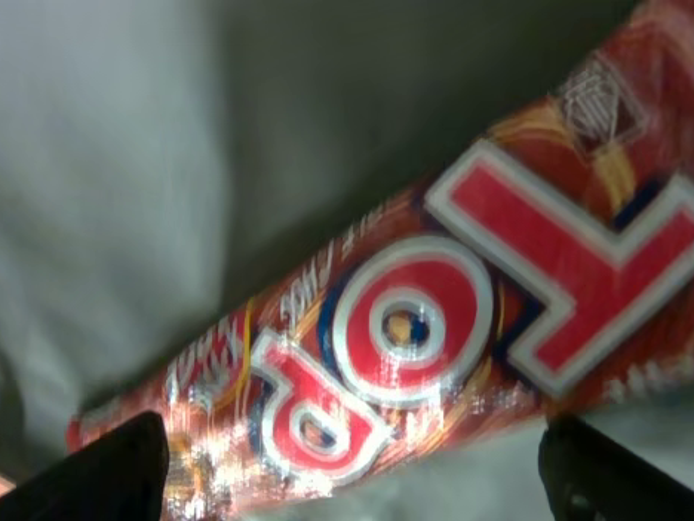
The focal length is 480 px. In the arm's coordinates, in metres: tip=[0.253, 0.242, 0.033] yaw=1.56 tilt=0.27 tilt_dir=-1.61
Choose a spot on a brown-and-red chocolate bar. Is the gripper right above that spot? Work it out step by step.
Brown-and-red chocolate bar: pixel (587, 275)
Spot straight below the gripper: (347, 438)
Error right in the picture ≈ 0.036 m
Error up in the picture ≈ 0.042 m
Picture right, in the arm's axes = (cos(yaw), sin(yaw)) = (cos(1.56), sin(1.56)) = (0.011, 1.000)
Picture up, in the arm's axes = (-sin(yaw), cos(yaw)) = (-1.000, 0.011)
Move = error right · picture right + error up · picture up = 0.036 · (0.011, 1.000) + 0.042 · (-1.000, 0.011) = (-0.042, 0.036) m
New position = tip + move = (0.253, 0.242) + (-0.042, 0.036) = (0.211, 0.278) m
Distance to move = √((-0.042)² + 0.036²) = 0.055 m
Lined up (within 0.02 m)? 0.055 ≥ 0.02, so no
